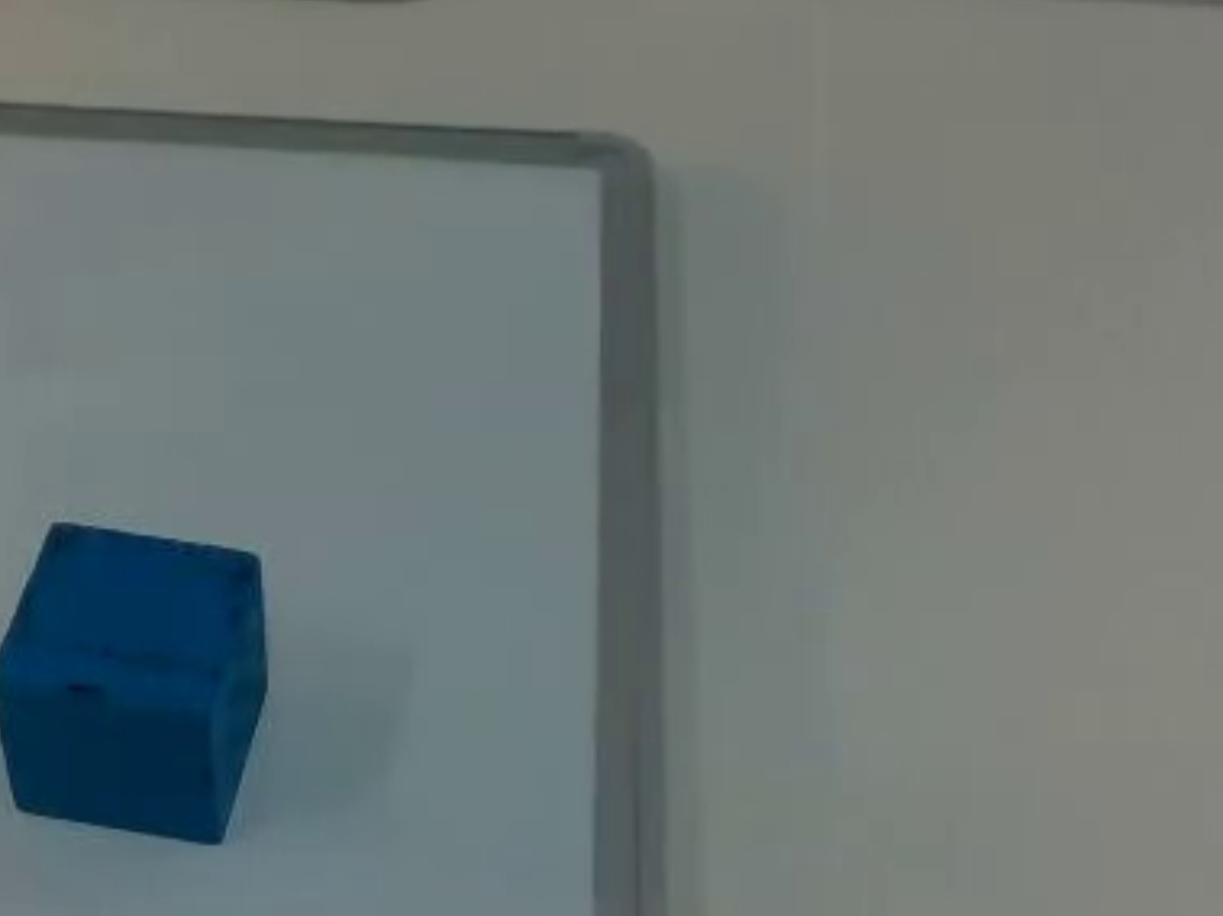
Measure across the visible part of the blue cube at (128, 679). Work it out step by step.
Actual span ≈ 6.8 cm
Endpoints: (105, 823), (153, 536)
Apparent span = √((153 − 105)² + (823 − 536)²) = 291 px
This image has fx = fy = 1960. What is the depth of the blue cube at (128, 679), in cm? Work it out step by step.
Depth = focal length × actual span / apparent span = 1960 × 6.8 / 291 = 45.8 cm
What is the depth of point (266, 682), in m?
0.477
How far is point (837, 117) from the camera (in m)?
0.656
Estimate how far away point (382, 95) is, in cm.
66.5
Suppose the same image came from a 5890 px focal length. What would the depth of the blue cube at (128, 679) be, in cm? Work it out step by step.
Depth = focal length × actual span / apparent span = 5890 × 6.8 / 291 = 137.6 cm
